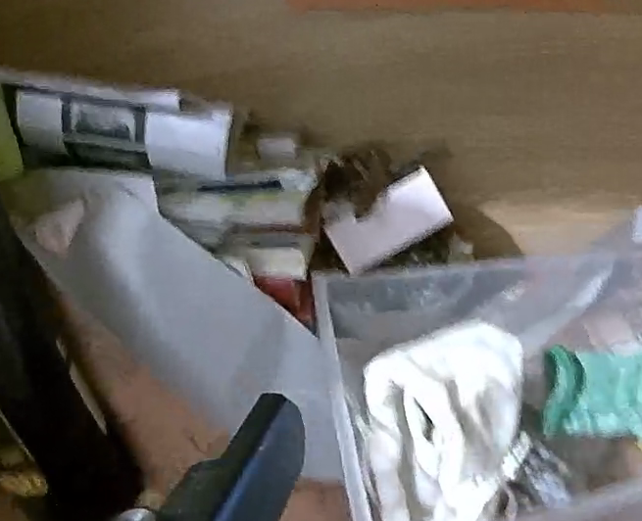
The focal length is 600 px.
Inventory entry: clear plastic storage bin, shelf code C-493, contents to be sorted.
Question: How far is the green cloth at (622, 393) from the white cloth at (439, 434), in m? Tell me briefly.
Answer: Best guess: 0.090 m.

Question: Is it point (51, 186) or point (351, 26) that's closer to the camera? Tell me briefly.
Answer: Point (51, 186) sits closer.

Question: How far away from the viewer does the white cloth at (439, 434) sit, in m? Tell me briefly.
Answer: Maybe 0.230 m.

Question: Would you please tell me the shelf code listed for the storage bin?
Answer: The shelf code listed for the storage bin is C-493.

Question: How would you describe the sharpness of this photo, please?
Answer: Blurry and lacking fine detail

Question: Depth reading at the green cloth at (622, 393), in m? Tell me briefly.
Answer: Estimated at 0.242 m.

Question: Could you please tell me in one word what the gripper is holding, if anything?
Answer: Nothing

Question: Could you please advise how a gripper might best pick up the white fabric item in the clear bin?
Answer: Pinch a raised fold and lift gently

